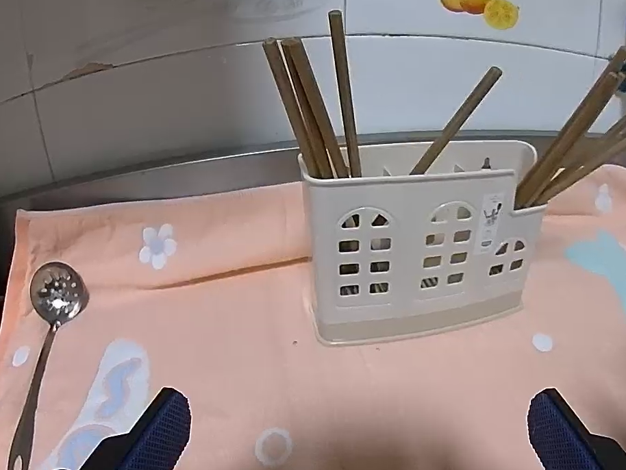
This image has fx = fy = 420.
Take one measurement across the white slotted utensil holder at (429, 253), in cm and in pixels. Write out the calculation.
Real size ~ 15.5 cm
Opposite edges: (417, 142), (437, 332)
Apparent size = sqrt((437 - 417)**2 + (332 - 142)**2) = 191 px
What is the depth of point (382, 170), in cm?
32.2
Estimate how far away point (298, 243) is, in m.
0.419
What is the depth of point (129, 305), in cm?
37.5
